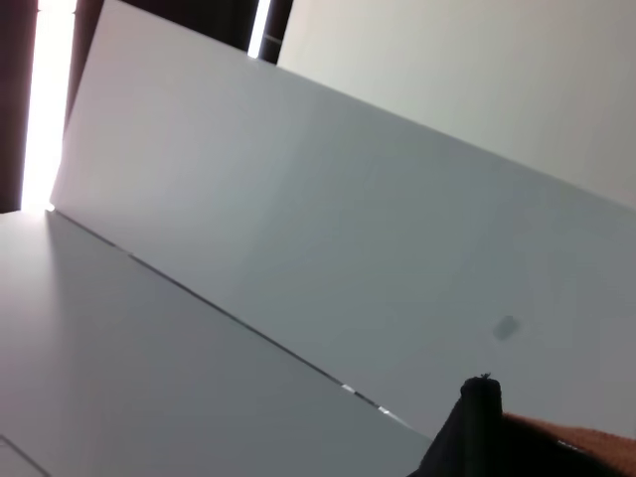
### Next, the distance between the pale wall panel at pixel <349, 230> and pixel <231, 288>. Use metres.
0.207

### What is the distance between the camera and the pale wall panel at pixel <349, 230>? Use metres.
0.790

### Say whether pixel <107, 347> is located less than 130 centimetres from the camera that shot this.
yes

